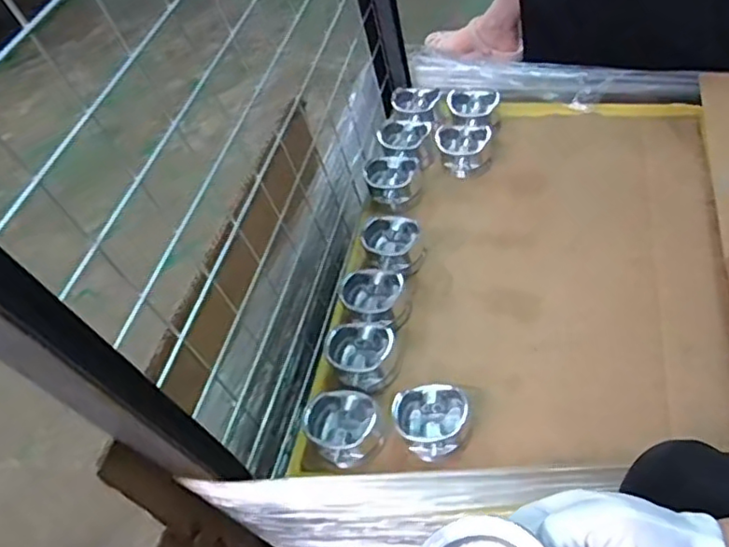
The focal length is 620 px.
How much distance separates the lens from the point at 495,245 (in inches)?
31.13

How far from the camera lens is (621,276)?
2.349 ft

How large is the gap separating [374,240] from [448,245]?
0.095m

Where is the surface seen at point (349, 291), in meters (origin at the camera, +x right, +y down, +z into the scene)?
(-0.014, 0.022, 0.774)

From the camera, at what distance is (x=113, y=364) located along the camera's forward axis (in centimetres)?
42.5

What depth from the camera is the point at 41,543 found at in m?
1.003

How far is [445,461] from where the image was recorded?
0.643m

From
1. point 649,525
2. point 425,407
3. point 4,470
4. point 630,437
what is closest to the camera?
point 649,525

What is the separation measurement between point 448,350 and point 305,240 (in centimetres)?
20.6

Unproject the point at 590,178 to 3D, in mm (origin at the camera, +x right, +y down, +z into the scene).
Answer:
(319, -135, 843)

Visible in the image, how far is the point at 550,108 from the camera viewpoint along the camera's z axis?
936mm

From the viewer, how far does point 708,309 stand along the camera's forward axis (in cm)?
65.8

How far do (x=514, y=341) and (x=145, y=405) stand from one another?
1.317 ft

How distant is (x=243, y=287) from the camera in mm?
624

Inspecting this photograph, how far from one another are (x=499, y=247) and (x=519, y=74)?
31.7 centimetres

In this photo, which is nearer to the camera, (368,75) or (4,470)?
(368,75)

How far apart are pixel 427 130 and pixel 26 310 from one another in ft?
2.129

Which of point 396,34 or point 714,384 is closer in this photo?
point 714,384

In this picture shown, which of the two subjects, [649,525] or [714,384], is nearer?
[649,525]

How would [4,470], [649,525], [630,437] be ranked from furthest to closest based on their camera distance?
[4,470] > [630,437] > [649,525]

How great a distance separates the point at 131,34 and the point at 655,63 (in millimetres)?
1319

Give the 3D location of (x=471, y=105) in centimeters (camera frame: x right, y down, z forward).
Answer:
(16.5, -25.6, 94.1)

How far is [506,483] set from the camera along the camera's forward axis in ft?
1.656
